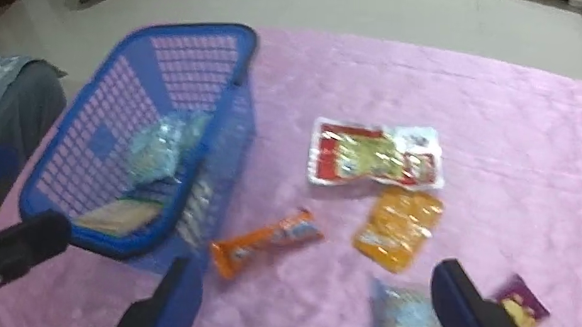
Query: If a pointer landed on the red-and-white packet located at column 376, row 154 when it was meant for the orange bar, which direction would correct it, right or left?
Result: Left
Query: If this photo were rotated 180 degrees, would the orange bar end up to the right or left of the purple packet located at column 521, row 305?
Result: Right
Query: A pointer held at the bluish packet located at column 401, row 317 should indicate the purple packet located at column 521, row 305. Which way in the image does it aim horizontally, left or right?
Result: Right
